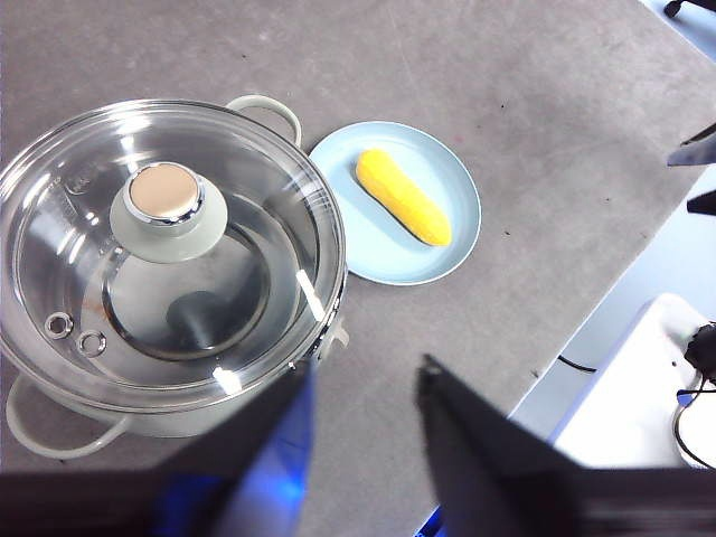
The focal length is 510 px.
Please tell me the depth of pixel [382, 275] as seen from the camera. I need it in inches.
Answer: I'd estimate 20.7 inches.
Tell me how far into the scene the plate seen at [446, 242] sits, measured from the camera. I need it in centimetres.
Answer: It's 54.7 centimetres away.
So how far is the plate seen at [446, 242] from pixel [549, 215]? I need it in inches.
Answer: ~5.9 inches
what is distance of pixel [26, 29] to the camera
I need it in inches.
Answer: 21.9 inches or so.
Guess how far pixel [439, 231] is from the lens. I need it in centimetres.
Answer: About 53.8 centimetres from the camera.
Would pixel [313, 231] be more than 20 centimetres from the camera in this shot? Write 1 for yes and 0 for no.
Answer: 1
